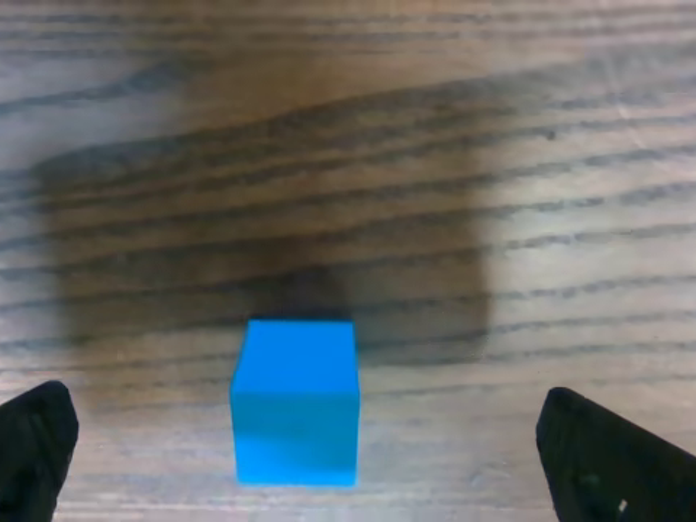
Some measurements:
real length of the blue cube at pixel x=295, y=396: 1.4 inches
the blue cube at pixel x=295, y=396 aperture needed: 1.0 inches
